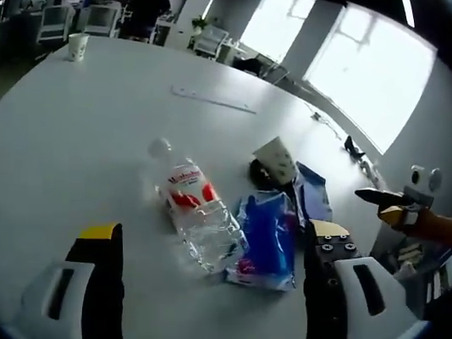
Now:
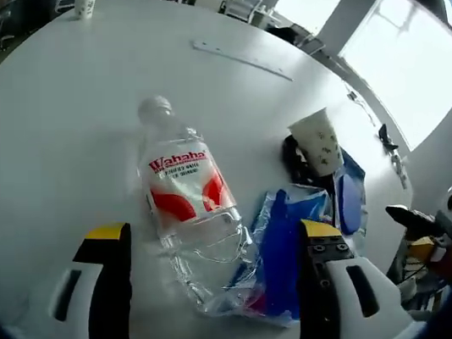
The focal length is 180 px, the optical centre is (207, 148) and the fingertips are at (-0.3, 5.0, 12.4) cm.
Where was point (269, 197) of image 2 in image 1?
[243, 202]
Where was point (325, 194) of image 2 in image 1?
[284, 195]
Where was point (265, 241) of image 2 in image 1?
[246, 231]
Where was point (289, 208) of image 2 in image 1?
[260, 208]
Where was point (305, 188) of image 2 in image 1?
[268, 193]
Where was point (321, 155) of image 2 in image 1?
[279, 169]
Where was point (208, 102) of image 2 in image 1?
[191, 140]
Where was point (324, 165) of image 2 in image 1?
[283, 176]
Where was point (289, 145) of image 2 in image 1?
[254, 166]
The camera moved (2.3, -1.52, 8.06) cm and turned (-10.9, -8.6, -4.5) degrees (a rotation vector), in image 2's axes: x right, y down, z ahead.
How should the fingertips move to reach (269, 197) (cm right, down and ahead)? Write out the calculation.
Same point in image 1: (243, 202)
Lens distortion: small
Corrected for the turn = (243, 202) rotated by (10.9, 8.6, 4.5) degrees = (267, 171)
Shift in y = 171 - 197 = -26 px
Pixels from centre = 171 - 148 = 23 px
Depth = (focal length * move down - pixels from centre * move ahead) / shift = (180 * (-1.52) - 23 * 8.06) / (-26) = (-273.6 - 185.38) / (-26) = -458.98 / (-26) = 17.7 cm
Right of the camera ≈ 6.6 cm
Down from the camera ≈ 5.2 cm
From the fingertips = (right, down, depth) - fingertips = (6.6, 5.2, 17.7) - (-0.3, 5.0, 12.4) = (6.9, 0.2, 5.3) cm
Between the fingers? no
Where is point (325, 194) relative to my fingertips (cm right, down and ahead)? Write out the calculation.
Same point in image 1: (284, 195)
Lens distortion: too large to triangulate
Estimated depth ≈ 15.2 cm
Right of the camera ≈ 12.2 cm
Down from the camera ≈ 4.7 cm
From the fingertips = (right, down, depth) - fingertips = (12.2, 4.7, 15.2) - (-0.3, 5.0, 12.4) = (12.5, -0.3, 2.8) cm
Between the fingers? no
